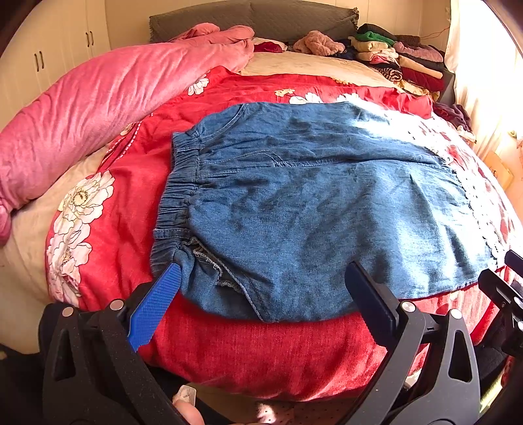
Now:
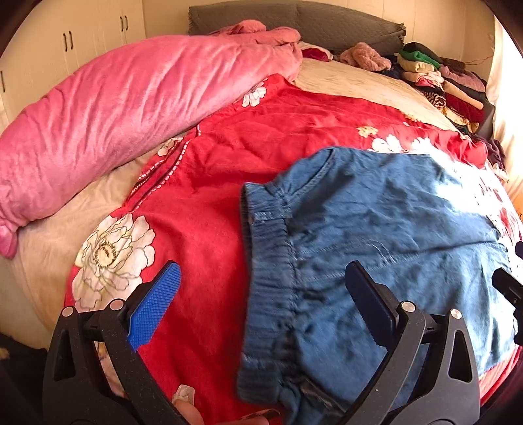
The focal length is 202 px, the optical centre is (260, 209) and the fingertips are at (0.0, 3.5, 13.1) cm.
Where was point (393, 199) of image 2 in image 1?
[297, 130]
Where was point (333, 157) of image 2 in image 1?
[243, 109]
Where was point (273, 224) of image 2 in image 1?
[189, 153]
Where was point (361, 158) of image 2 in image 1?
[269, 108]
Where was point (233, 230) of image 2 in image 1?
[165, 164]
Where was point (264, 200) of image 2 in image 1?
[184, 140]
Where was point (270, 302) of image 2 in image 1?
[176, 191]
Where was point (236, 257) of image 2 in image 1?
[163, 177]
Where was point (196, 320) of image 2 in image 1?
[132, 219]
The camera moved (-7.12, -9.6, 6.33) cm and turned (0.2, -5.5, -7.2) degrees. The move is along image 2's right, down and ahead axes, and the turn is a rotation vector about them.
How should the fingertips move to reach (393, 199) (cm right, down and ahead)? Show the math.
Same point in image 1: (297, 130)
Lens distortion: too large to triangulate
Depth by eye ≈ 21.2 cm
Right of the camera ≈ 16.6 cm
Down from the camera ≈ -1.2 cm
Offset = (right, down, depth) - fingertips = (16.6, -1.2, 21.2) - (0.0, 3.5, 13.1) = (16.6, -4.7, 8.1) cm
Would closing now pinch that exact spot? no
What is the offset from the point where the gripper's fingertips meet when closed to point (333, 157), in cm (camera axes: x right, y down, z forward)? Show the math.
Same point in image 1: (243, 109)
Lens distortion: too large to triangulate
Depth by eye ≈ 23.4 cm
Right of the camera ≈ 9.1 cm
Down from the camera ≈ -6.4 cm
Offset = (right, down, depth) - fingertips = (9.1, -6.4, 23.4) - (0.0, 3.5, 13.1) = (9.1, -9.9, 10.3) cm
Would closing now pinch that exact spot? no
